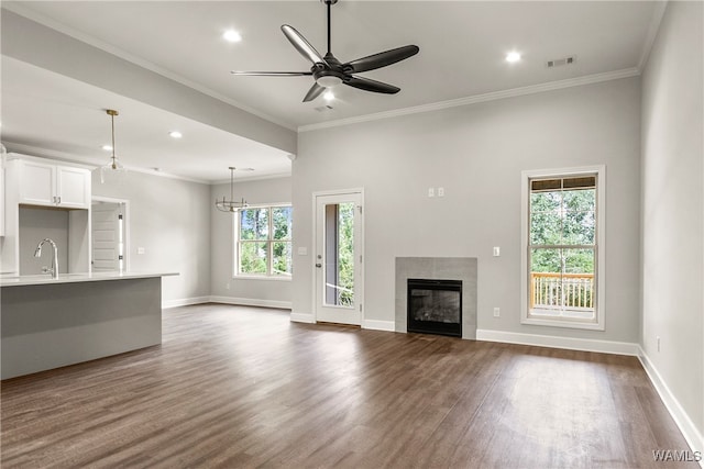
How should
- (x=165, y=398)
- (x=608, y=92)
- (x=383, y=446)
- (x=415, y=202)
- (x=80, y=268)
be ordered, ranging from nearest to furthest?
(x=383, y=446)
(x=165, y=398)
(x=608, y=92)
(x=415, y=202)
(x=80, y=268)

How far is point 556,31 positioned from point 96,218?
8057 millimetres

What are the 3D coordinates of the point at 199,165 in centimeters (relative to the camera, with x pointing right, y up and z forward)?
(-291, 132, 774)

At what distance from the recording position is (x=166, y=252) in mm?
8680

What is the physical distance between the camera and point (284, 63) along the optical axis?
4.32 m

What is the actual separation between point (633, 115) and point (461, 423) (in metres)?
3.96

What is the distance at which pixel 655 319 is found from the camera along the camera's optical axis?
3645 millimetres

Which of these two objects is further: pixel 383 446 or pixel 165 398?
pixel 165 398

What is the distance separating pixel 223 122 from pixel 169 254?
14.8 feet

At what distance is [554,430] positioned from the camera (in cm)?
267

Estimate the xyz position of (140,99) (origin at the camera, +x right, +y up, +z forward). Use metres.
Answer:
(-2.23, 1.42, 4.26)

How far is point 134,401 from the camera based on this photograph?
3193 millimetres

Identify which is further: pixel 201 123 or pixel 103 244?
pixel 103 244

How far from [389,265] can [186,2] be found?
401 centimetres

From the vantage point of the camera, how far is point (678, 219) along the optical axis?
2881 mm

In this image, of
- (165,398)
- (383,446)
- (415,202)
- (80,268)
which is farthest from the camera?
(80,268)

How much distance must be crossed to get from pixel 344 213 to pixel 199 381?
3393 millimetres

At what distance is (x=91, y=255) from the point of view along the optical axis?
25.2 feet

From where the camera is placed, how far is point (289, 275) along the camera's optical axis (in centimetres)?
858

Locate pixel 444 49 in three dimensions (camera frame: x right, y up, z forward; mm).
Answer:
(937, 1862, 4078)

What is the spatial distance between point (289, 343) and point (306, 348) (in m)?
0.38

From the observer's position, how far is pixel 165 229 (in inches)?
341

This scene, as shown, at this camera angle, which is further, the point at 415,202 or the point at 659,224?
the point at 415,202
